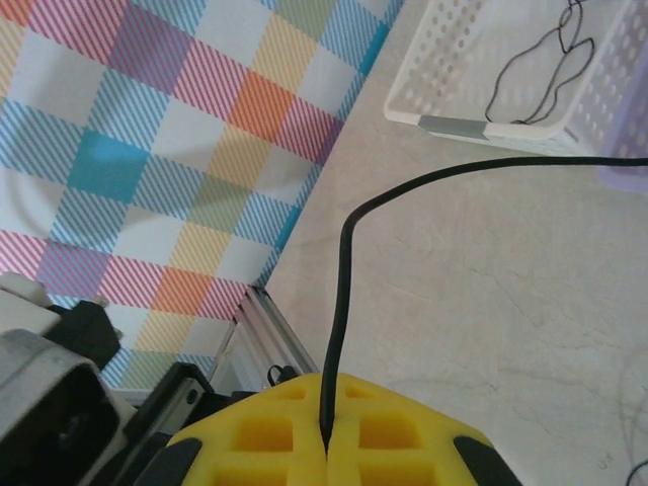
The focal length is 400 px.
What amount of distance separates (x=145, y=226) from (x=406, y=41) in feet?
1.593

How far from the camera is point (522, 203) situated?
1.227ft

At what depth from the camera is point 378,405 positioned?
0.243 ft

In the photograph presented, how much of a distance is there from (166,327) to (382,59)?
586 millimetres

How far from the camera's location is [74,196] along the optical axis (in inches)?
22.22

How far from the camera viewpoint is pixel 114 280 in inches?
25.22

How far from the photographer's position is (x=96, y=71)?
0.516 metres

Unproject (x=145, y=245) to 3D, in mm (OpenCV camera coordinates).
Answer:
(-281, 2, 639)

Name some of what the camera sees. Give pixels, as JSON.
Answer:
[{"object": "cable", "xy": [345, 254]}]

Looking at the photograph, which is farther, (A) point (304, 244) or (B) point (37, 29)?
(A) point (304, 244)

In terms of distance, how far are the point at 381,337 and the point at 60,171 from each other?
0.485 m

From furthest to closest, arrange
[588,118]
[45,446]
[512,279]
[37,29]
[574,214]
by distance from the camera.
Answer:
[37,29] > [512,279] > [574,214] > [588,118] > [45,446]

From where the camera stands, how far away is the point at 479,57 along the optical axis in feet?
1.493

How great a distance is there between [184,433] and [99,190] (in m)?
0.602

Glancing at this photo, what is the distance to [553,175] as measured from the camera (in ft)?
1.170

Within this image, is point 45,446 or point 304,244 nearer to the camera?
point 45,446

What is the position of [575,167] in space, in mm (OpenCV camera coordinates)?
(223, -67, 343)

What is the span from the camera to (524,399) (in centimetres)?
32.8
